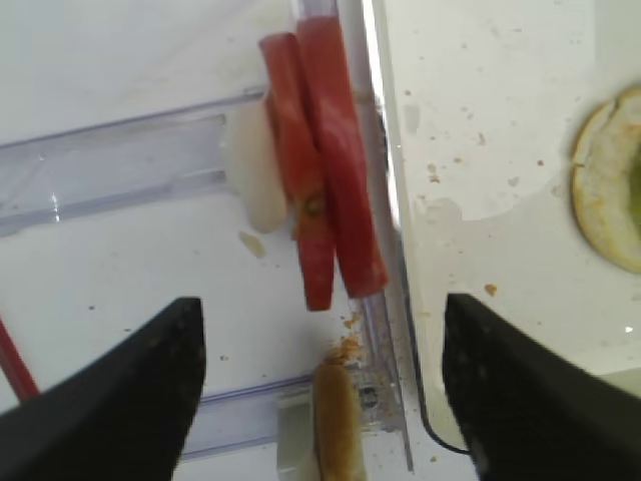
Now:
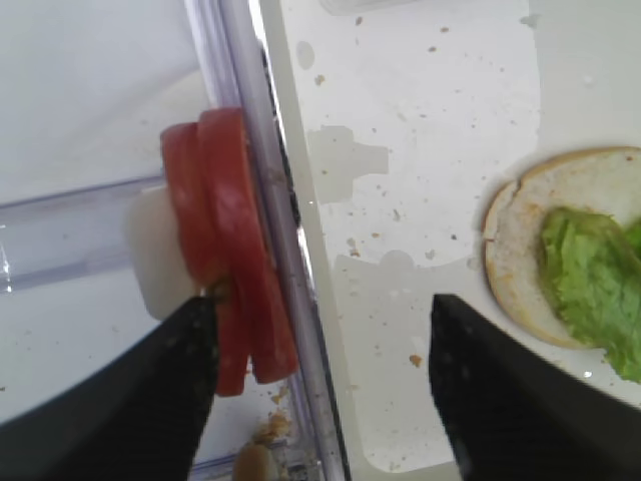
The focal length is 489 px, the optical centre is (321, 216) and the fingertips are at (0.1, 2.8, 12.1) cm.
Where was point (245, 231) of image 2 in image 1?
[348, 142]
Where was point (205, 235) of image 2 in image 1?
[306, 146]
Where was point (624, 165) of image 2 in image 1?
out of view
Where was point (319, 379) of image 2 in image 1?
[393, 305]
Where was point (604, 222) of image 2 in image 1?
out of view
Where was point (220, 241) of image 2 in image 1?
[321, 152]
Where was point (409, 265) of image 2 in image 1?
[490, 192]
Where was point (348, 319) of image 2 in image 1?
[423, 247]
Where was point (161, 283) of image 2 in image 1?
[259, 196]
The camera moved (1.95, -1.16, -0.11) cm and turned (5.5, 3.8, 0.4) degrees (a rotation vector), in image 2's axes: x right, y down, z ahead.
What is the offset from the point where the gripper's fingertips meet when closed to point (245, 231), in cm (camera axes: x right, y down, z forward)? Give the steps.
Same point in image 1: (348, 142)
Lens distortion: small
Without the rotation = (348, 142) rotated by (-5.5, -3.8, -0.4) degrees = (315, 189)
Parallax in x = 315 - 245 = 70 px
Pixels from centre = 315 - 321 = -6 px
Depth = (focal length * move right - pixels from centre * move ahead) / parallax = (489 * 1.95 - (-6) * (-0.11)) / 70 = (953.55 - 0.66) / 70 = 952.89 / 70 = 13.6 cm
Right of the camera = (x - centre x) * depth / focal length = (245 - 321) * 13.6 / 489 = -2.1 cm
Down from the camera = (y - centre y) * depth / focal length = (231 - 216) * 13.6 / 489 = 0.4 cm
From the fingertips = (right, down, depth) - fingertips = (-2.1, 0.4, 13.6) - (0.1, 2.8, 12.1) = (-2.2, -2.4, 1.5) cm
Would closing now pinch that exact spot? no
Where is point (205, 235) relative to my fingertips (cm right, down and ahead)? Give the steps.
Same point in image 1: (306, 146)
Lens distortion: small
Without the rotation = (306, 146) rotated by (-5.5, -3.8, -0.4) degrees = (273, 193)
Parallax in x = 273 - 205 = 68 px
Pixels from centre = 273 - 321 = -48 px
Depth = (focal length * move right - pixels from centre * move ahead) / parallax = (489 * 1.95 - (-48) * (-0.11)) / 68 = (953.55 - 5.28) / 68 = 948.27 / 68 = 13.9 cm
Right of the camera = (x - centre x) * depth / focal length = (205 - 321) * 13.9 / 489 = -3.3 cm
Down from the camera = (y - centre y) * depth / focal length = (235 - 216) * 13.9 / 489 = 0.5 cm
From the fingertips = (right, down, depth) - fingertips = (-3.3, 0.5, 13.9) - (0.1, 2.8, 12.1) = (-3.4, -2.3, 1.8) cm
Would closing now pinch that exact spot? no
